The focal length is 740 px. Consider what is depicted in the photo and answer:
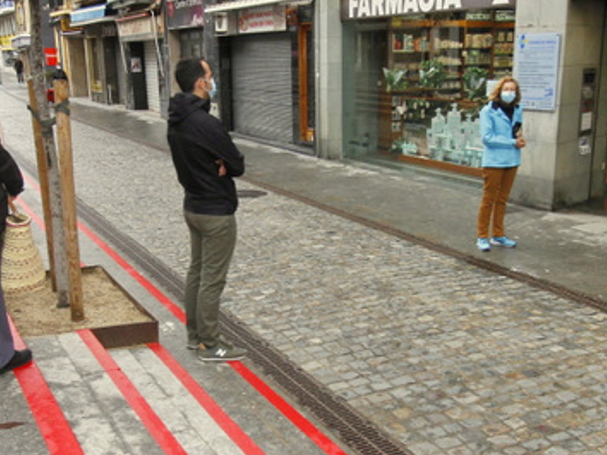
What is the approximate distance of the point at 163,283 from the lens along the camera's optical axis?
6.97 meters

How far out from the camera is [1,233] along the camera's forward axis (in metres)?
4.21

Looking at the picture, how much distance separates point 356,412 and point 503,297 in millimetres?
2546

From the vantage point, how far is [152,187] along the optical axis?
38.5ft

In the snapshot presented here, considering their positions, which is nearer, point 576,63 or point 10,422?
point 10,422

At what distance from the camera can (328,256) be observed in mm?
7839

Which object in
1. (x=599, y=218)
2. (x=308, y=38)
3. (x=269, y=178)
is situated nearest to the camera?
(x=599, y=218)

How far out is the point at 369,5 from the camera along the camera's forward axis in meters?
12.9

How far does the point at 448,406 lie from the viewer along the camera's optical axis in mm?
4563

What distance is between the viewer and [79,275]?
205 inches

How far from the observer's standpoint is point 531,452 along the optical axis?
13.3 feet

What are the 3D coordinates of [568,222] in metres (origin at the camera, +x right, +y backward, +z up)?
(3.25, -9.29, 0.06)

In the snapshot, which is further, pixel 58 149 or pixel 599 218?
pixel 599 218

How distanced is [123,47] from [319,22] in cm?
1477

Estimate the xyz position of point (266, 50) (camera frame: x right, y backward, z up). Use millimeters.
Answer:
(-861, -17191, 4080)

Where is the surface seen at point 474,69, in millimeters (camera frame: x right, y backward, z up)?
(2607, -11559, 2418)

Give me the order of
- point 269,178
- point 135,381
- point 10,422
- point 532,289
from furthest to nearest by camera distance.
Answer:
1. point 269,178
2. point 532,289
3. point 135,381
4. point 10,422

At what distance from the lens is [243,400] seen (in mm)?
4564

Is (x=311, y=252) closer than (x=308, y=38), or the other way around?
(x=311, y=252)

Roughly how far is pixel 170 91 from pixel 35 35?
17.9m

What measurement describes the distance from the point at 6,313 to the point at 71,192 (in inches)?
48.7

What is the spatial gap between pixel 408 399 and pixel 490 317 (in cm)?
169

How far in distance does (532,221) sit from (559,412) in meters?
5.19
